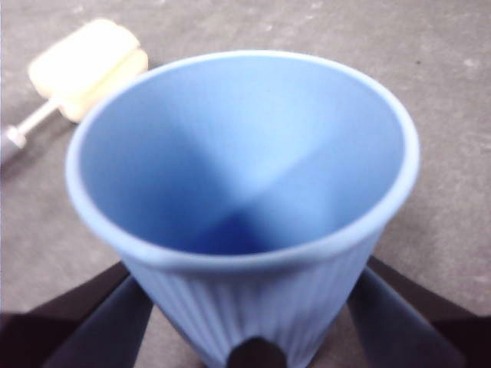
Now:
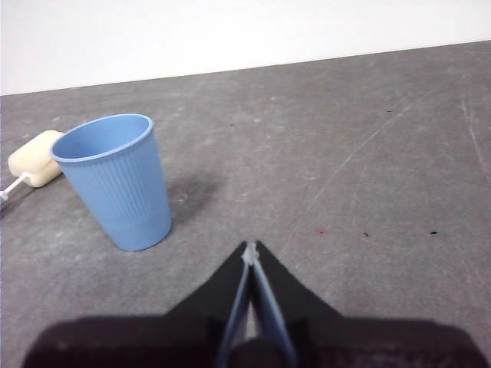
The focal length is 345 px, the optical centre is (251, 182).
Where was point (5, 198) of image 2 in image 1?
[21, 142]
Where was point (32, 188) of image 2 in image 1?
[69, 122]
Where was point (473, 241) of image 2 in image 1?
out of view
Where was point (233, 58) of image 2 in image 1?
out of view
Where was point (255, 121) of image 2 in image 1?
[469, 65]
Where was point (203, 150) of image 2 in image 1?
hidden
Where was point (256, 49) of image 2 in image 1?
out of view
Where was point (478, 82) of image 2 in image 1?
out of view
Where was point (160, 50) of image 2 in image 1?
out of view
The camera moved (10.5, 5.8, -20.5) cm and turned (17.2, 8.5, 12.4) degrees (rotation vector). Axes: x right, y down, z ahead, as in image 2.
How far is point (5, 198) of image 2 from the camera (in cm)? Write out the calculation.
In image 1: (21, 142)
Lens distortion: small
Corrected for the turn = (21, 142) rotated by (-17.2, -8.5, -12.4) degrees = (-64, 313)
Parallax in y = 313 - 198 = 115 px
Pixels from centre = 313 - 182 = 131 px
Depth = (focal length * move down - pixels from centre * move ahead) / parallax = (345 * 5.8 - 131 * (-20.5)) / 115 = (2001 - (-2685.5)) / 115 = 4686.5 / 115 = 40.8 cm
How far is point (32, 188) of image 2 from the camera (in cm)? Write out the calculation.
In image 1: (69, 122)
Lens distortion: small
Corrected for the turn = (69, 122) rotated by (-17.2, -8.5, -12.4) degrees = (-3, 276)
Parallax in y = 276 - 188 = 88 px
Pixels from centre = 276 - 182 = 94 px
Depth = (focal length * move down - pixels from centre * move ahead) / parallax = (345 * 5.8 - 94 * (-20.5)) / 88 = (2001 - (-1927)) / 88 = 3928 / 88 = 44.6 cm
